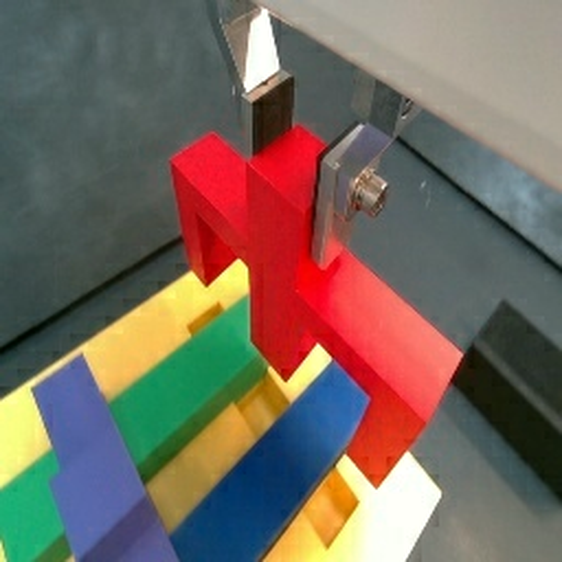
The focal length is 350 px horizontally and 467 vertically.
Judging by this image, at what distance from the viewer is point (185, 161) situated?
0.610 ft

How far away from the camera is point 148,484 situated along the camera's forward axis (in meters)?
0.22

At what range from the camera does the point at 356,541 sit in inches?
8.41

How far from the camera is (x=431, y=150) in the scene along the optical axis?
53.5 centimetres

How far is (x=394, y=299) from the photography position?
14.7 centimetres

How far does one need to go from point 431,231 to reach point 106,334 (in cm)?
39.9

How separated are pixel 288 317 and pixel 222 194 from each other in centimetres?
5.8

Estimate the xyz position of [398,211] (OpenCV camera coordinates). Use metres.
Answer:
(0.170, -0.074, 0.471)

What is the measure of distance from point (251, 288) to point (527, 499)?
0.29m

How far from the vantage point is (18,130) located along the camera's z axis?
11.93 inches

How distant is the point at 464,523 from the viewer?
0.908 ft

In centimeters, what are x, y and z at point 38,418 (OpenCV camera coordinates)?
(-15.9, 6.8, 22.9)

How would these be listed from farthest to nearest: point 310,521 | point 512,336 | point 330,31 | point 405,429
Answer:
point 512,336 > point 310,521 > point 405,429 > point 330,31

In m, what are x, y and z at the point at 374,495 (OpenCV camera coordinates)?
(0.067, 0.106, 0.228)

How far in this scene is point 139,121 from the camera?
0.36 m

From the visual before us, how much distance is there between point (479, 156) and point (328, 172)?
0.50 m

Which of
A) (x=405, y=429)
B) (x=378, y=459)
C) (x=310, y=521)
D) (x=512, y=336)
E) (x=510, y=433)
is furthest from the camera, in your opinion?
(x=512, y=336)

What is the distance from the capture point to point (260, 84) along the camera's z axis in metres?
0.13

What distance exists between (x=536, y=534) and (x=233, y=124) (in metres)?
0.43

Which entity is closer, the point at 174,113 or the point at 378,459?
the point at 378,459

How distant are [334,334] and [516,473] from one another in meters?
0.28

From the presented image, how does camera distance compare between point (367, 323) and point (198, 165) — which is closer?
point (367, 323)

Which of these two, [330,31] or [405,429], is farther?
[405,429]
